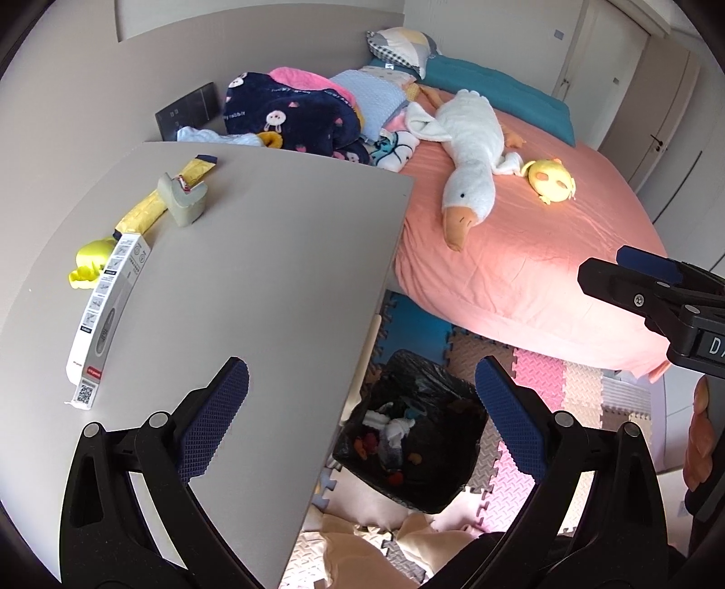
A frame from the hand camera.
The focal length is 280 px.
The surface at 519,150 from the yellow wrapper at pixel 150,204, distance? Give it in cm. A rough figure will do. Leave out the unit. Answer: 130
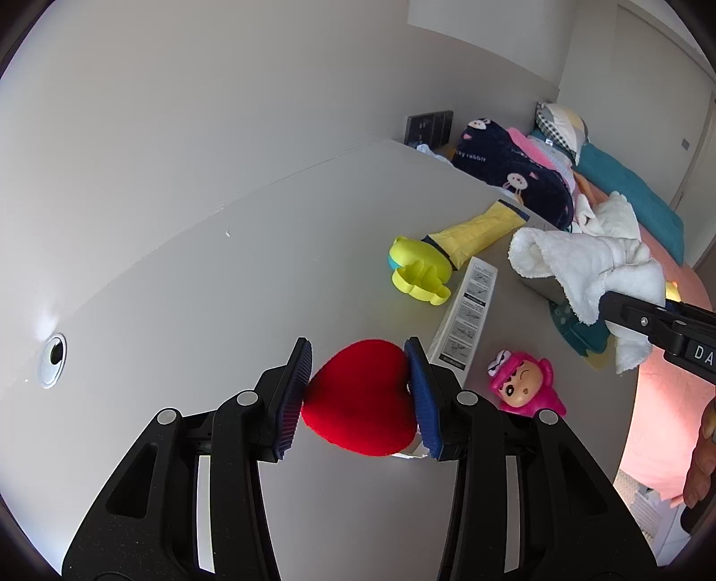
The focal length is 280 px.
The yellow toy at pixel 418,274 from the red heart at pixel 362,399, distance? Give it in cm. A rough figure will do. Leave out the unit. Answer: 13
